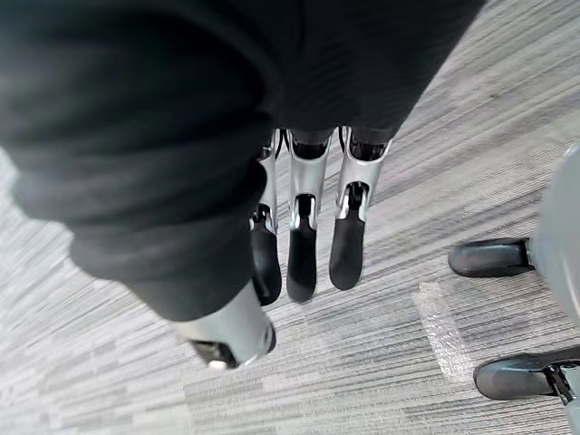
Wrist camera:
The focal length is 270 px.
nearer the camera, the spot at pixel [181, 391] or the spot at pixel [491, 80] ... The spot at pixel [491, 80].
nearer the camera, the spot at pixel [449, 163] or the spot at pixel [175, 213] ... The spot at pixel [175, 213].
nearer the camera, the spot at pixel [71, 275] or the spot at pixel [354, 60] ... The spot at pixel [354, 60].
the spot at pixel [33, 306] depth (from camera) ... 132.6 cm.
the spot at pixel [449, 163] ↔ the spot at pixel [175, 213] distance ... 60.4 cm.
